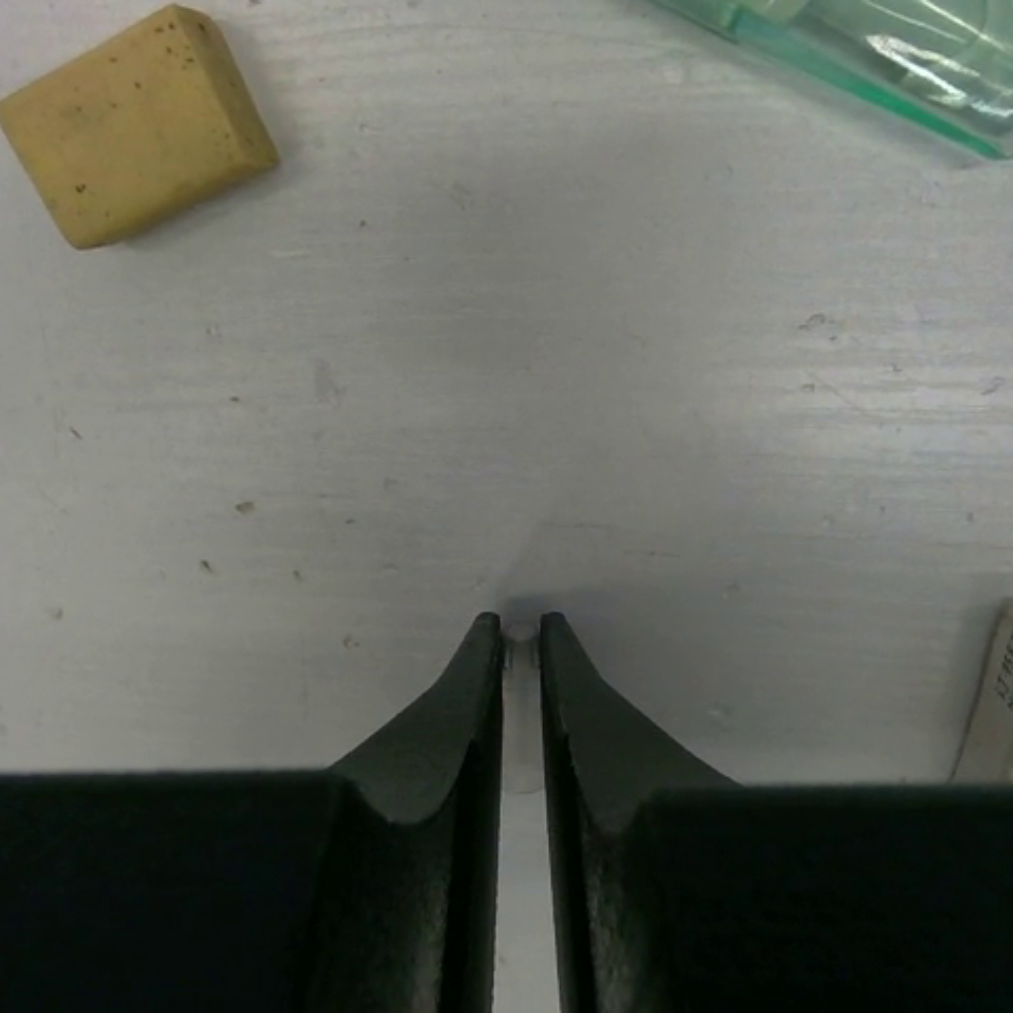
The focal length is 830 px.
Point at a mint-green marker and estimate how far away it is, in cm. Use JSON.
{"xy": [916, 51], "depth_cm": 10.4}
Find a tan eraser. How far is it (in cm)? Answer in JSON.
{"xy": [138, 125], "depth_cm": 11.5}
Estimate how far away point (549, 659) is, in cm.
12.0
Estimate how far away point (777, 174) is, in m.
0.118
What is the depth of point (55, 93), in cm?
11.5
